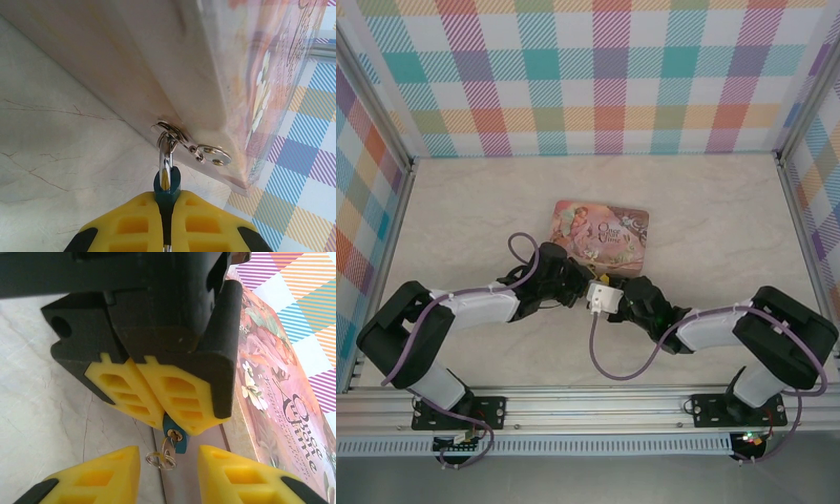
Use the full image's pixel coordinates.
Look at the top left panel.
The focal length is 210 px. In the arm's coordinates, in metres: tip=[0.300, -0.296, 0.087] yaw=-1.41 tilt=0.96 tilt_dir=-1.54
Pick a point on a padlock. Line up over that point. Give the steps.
Padlock: at (166, 185)
Spot straight below the gripper: (76, 151)
Offset right in the picture: about -0.002 m
Offset up in the picture: about 0.017 m, ignoring height (the point only appears below the landing spot because of the viewpoint)
Picture right, in the arm's axes = (cos(yaw), sin(yaw)) = (cos(-1.41), sin(-1.41)) = (0.160, -0.987)
Picture up, in the arm's axes = (-sin(yaw), cos(yaw)) = (0.987, 0.160)
Move = offset right * picture right + offset up * picture up = -0.002 * (0.160, -0.987) + 0.017 * (0.987, 0.160) = (0.016, 0.005) m
Target = tip + move = (0.300, -0.296) + (0.016, 0.005) = (0.316, -0.291) m
Length of the move = sqrt(0.016^2 + 0.005^2) = 0.017 m
Already lined up (within 0.02 m)? 0.017 < 0.02, so yes
